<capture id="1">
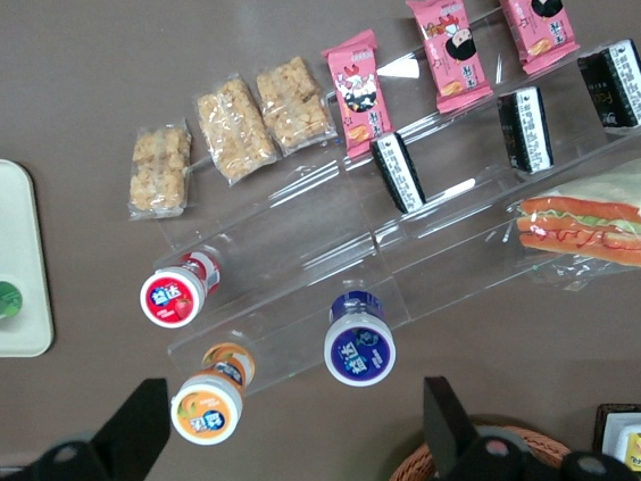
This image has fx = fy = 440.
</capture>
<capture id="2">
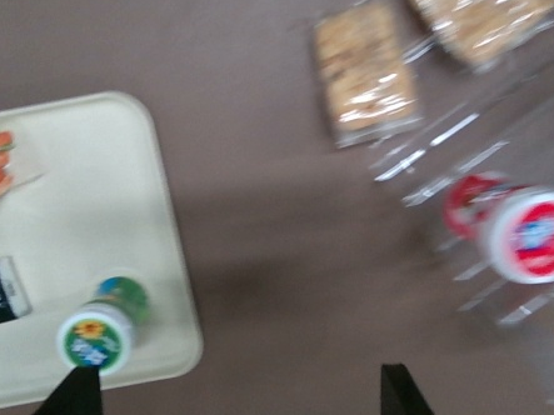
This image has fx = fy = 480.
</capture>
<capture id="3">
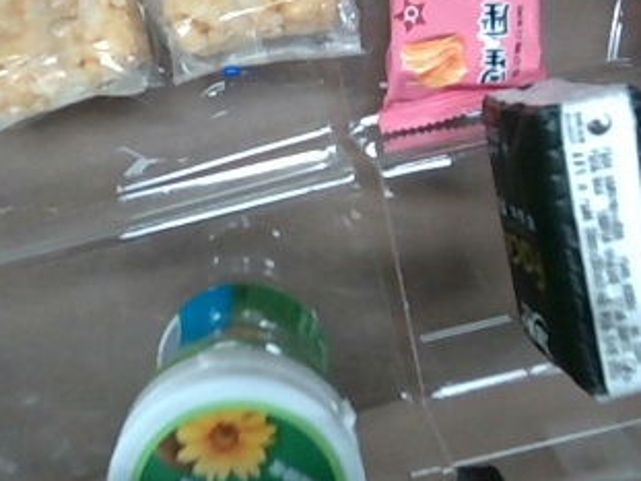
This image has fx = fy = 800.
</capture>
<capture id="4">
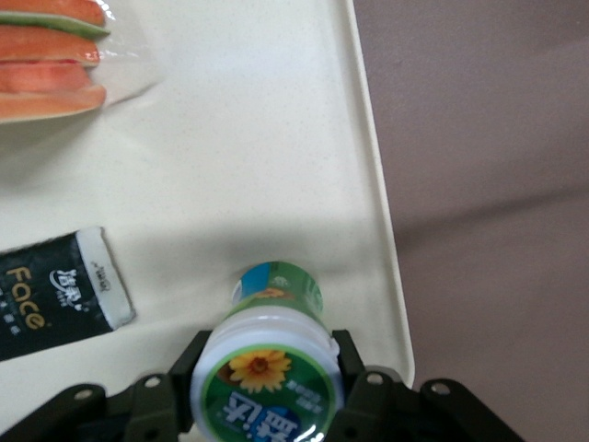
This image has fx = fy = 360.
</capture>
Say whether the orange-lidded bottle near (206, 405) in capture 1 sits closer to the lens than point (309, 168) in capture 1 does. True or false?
true
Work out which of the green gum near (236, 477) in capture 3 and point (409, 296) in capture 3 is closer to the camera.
the green gum near (236, 477) in capture 3
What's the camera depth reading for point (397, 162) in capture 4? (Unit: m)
0.190 m
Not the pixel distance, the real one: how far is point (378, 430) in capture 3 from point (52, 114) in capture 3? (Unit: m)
0.190 m
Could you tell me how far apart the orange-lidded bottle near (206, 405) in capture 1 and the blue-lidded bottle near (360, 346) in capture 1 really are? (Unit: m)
0.132 m
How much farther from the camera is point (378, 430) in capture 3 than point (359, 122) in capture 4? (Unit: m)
0.164 m
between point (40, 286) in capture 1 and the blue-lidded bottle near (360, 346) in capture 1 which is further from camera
point (40, 286) in capture 1
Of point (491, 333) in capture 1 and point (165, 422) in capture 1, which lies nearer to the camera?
point (165, 422) in capture 1
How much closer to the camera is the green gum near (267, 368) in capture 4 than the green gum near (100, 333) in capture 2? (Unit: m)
0.247 m
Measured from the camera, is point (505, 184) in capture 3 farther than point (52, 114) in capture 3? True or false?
false
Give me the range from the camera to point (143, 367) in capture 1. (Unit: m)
0.607 m
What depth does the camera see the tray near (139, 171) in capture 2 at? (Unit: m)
0.419 m
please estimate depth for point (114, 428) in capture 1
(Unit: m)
0.110 m
